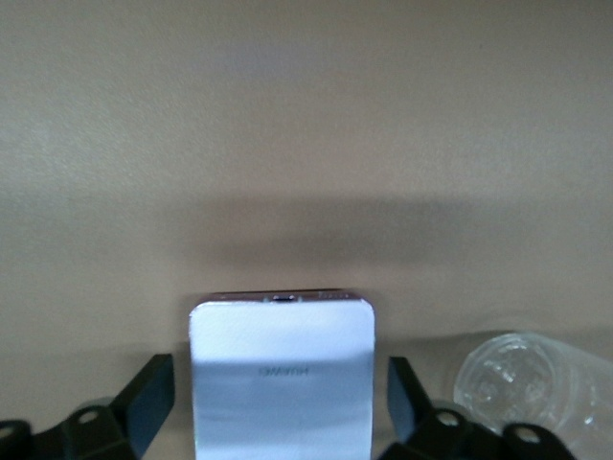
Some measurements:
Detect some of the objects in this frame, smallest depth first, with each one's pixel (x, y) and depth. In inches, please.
1. white smartphone: [282, 375]; 6.0 in
2. clear plastic cup: [555, 385]; 7.5 in

